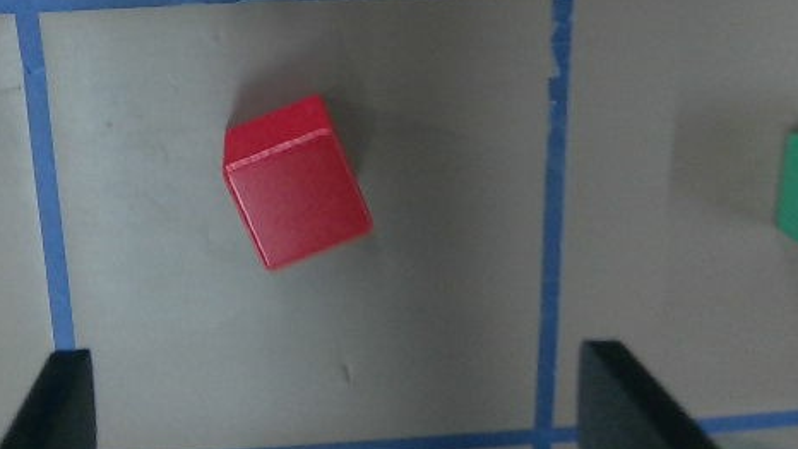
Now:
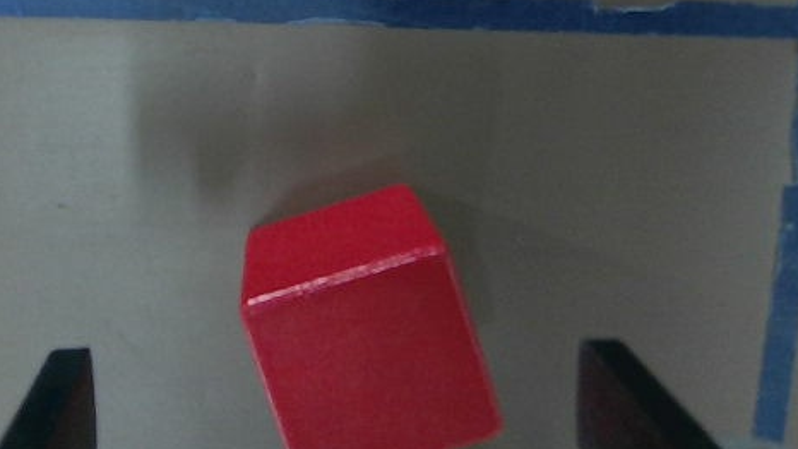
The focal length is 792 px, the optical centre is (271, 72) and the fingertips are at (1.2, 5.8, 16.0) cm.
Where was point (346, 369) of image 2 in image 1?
[283, 202]
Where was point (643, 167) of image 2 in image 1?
[462, 77]
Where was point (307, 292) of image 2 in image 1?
[257, 159]
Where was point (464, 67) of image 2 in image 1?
[347, 22]
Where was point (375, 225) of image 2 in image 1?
[294, 119]
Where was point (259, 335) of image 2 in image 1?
[233, 187]
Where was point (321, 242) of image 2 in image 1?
[265, 131]
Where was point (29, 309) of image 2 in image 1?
[96, 189]
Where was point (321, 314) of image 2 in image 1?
[266, 172]
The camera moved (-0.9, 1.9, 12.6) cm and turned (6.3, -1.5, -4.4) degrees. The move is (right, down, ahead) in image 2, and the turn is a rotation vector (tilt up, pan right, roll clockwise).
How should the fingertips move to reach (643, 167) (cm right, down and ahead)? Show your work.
In image 1: (462, 77)
Lens distortion: small
With the camera's turn undone = (462, 77) rotated by (-6.3, 1.5, 4.4) degrees = (481, 180)
Parallax in x = 481 - 643 = -162 px
Pixels from centre = 481 - 271 = 210 px
Depth = (focal length · move right - pixels from centre · move ahead) / parallax = (792 · (-0.9) - 210 · 12.6) / (-162) = (-712.8 - 2646) / (-162) = -3358.8 / (-162) = 20.7 cm
Right of the camera = (x - centre x) · depth / focal length = (643 - 271) · 20.7 / 792 = 9.7 cm
Down from the camera = (y - centre y) · depth / focal length = (167 - 72) · 20.7 / 792 = 2.5 cm
Offset = (right, down, depth) - fingertips = (9.7, 2.5, 20.7) - (1.2, 5.8, 16.0) = (8.5, -3.3, 4.7) cm
Is that point where the fingertips would close? no
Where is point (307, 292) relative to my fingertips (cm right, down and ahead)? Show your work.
In image 1: (257, 159)
Lens distortion: small
With the camera's turn undone = (257, 159) rotated by (-6.3, 1.5, 4.4) degrees = (268, 248)
Parallax in y = 248 - 292 = -44 px
Pixels from centre = 248 - 72 = 176 px
Depth = (focal length · move down - pixels from centre · move ahead) / parallax = (792 · 1.9 - 176 · 12.6) / (-44) = (1504.8 - 2217.6) / (-44) = -712.8 / (-44) = 16.2 cm
Right of the camera = (x - centre x) · depth / focal length = (307 - 271) · 16.2 / 792 = 0.7 cm
Down from the camera = (y - centre y) · depth / focal length = (292 - 72) · 16.2 / 792 = 4.5 cm
Offset = (right, down, depth) - fingertips = (0.7, 4.5, 16.2) - (1.2, 5.8, 16.0) = (-0.5, -1.3, 0.2) cm
Is that point where the fingertips would close? maybe
